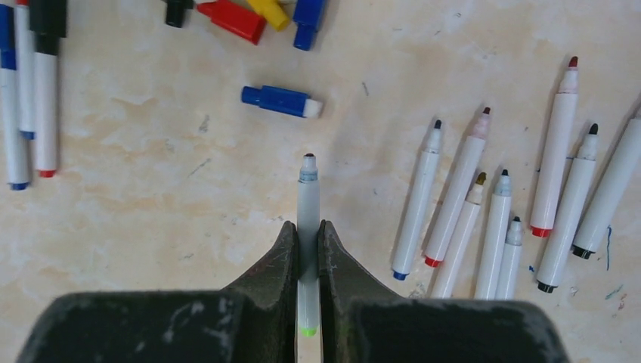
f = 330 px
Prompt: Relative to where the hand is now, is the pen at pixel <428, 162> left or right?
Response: Right.

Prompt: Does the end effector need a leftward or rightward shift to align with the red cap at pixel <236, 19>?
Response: Left.

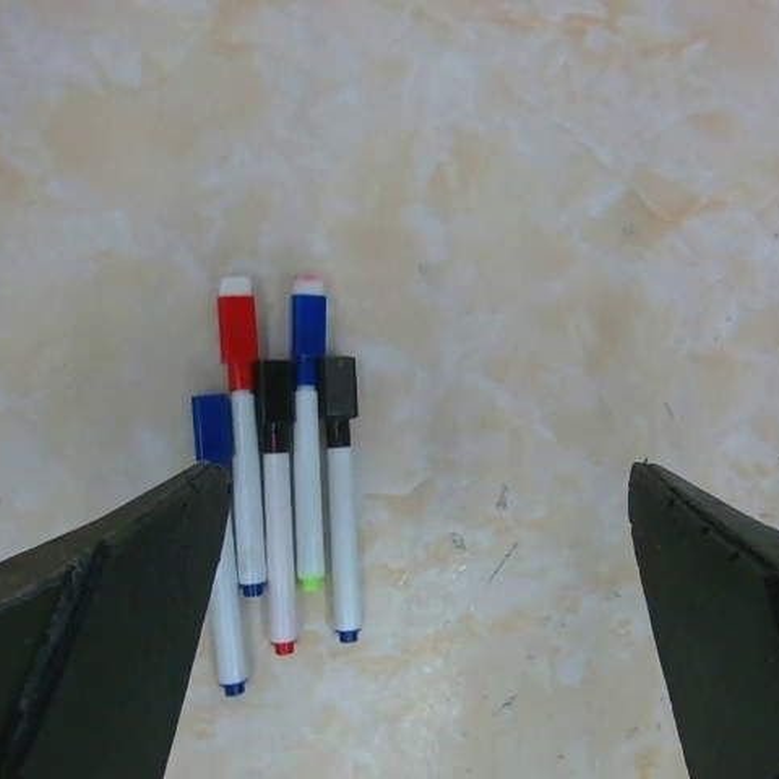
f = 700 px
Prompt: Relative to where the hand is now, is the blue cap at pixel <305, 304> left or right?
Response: Left.

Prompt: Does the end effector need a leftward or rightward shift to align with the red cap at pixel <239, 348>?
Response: Left.

